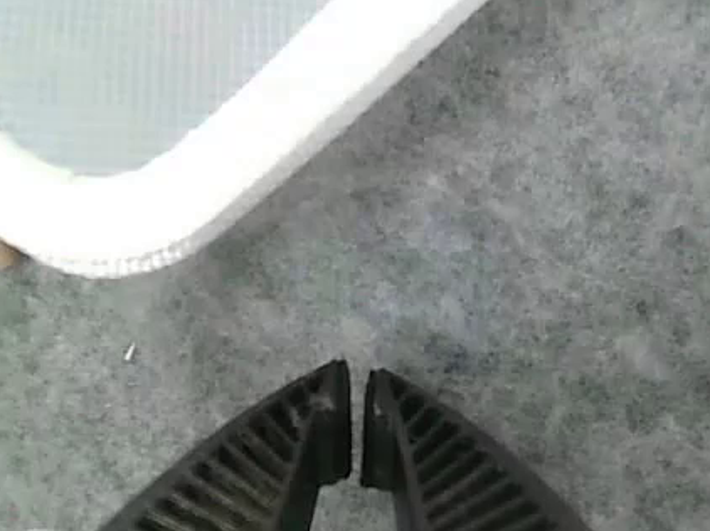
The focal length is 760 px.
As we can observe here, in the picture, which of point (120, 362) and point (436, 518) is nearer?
point (436, 518)

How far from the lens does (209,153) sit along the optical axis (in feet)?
0.445

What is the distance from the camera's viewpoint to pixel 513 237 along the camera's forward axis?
15.7 centimetres

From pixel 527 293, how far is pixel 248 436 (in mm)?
69

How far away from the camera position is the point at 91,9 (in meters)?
0.163

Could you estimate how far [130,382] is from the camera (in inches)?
6.50

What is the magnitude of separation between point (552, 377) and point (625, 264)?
2.8cm

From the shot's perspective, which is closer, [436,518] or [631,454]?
[436,518]

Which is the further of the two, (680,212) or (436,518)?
(680,212)

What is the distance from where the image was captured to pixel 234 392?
161 mm

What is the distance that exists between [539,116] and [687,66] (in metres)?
0.033

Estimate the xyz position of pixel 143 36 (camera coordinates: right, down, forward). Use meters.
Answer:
(-0.044, -0.048, 0.162)

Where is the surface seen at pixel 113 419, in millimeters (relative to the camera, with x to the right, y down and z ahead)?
(-51, 32, 165)

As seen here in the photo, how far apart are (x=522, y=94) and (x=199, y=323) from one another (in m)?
0.084

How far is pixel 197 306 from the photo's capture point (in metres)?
0.164

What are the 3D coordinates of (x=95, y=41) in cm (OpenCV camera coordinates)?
(-5.4, -4.7, 16.2)

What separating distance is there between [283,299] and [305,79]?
0.159ft

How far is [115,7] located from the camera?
163 millimetres

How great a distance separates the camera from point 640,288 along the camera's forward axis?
0.154 meters

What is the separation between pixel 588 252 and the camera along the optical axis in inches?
6.12

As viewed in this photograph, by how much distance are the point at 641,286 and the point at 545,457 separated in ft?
0.133
